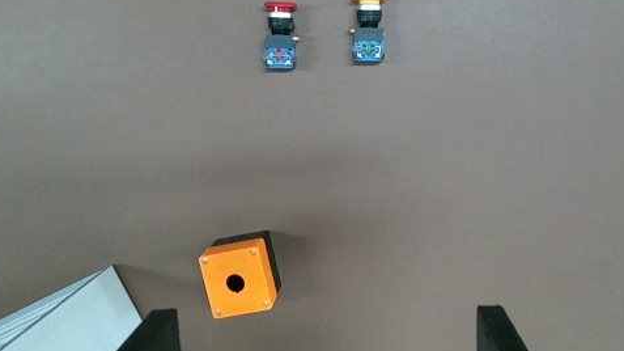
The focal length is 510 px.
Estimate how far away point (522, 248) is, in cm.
63.5
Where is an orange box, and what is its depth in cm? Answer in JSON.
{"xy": [241, 274], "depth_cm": 58.2}
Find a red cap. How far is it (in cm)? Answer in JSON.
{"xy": [275, 5], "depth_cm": 58.0}
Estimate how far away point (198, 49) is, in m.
0.616
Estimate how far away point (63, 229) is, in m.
0.649
